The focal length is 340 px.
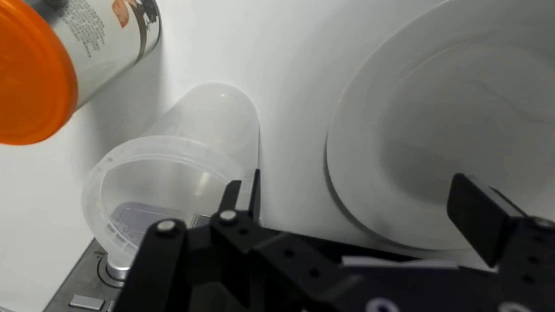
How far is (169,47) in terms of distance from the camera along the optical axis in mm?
275

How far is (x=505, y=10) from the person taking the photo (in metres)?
0.23

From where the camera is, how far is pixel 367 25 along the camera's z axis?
257 millimetres

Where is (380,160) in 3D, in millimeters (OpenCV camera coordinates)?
(93, 4, 312)

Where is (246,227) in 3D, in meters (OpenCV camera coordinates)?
(-0.010, 0.023, 0.112)

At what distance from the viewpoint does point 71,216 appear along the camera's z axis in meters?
0.38

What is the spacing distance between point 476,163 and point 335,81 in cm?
15.0

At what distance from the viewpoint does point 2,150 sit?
1.112 feet

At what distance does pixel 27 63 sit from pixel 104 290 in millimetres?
183

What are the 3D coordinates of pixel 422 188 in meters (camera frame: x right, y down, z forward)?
(0.138, 0.031, 0.327)

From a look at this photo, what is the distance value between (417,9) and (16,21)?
24.1 cm

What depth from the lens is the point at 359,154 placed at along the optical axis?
30.3 centimetres

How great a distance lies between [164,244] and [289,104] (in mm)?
209

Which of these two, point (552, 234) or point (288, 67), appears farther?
point (288, 67)

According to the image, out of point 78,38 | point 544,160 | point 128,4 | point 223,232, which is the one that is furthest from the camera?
point 544,160

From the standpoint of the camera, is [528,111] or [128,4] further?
[528,111]

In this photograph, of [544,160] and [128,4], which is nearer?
[128,4]

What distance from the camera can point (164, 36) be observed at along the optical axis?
27.0 centimetres

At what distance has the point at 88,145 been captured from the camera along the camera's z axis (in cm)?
33.0

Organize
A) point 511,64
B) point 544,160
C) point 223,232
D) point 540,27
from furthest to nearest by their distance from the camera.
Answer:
point 544,160
point 511,64
point 540,27
point 223,232

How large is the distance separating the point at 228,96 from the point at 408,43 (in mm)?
143

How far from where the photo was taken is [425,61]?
0.26 metres

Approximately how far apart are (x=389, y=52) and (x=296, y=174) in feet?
0.46
